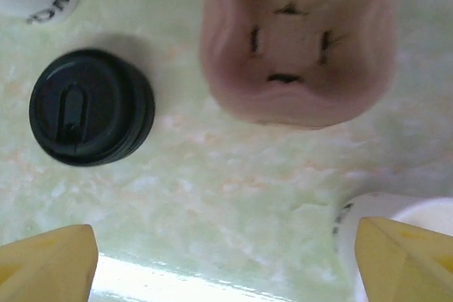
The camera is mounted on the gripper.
Suppose each object is pasted where the other one was. Is the brown pulp carrier now to the right or left of the round black plastic lid?
Left
Should I advise someone starting from the round black plastic lid to search to the left in the image for the brown pulp carrier?
No
